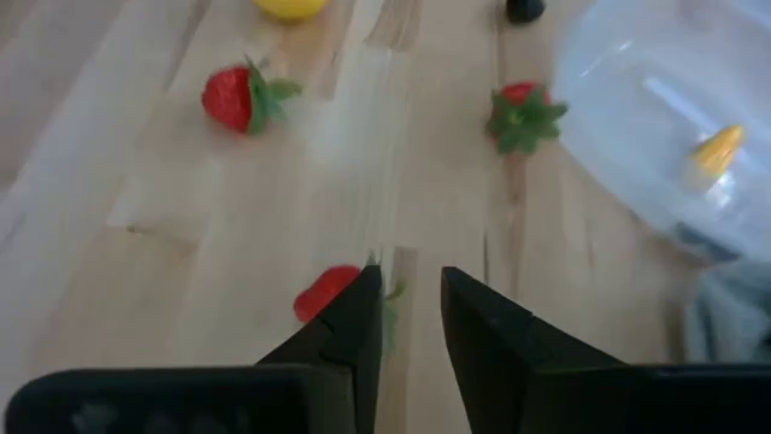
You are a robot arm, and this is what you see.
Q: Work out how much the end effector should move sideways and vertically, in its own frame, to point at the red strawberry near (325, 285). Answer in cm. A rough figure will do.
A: 3 centimeters to the left, 3 centimeters down
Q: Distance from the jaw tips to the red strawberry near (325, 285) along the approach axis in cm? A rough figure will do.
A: 4 centimeters
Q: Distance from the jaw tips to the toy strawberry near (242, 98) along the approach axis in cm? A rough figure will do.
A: 9 centimeters
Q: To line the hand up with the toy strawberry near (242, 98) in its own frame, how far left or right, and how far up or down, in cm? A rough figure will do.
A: 8 centimeters to the left, 4 centimeters up
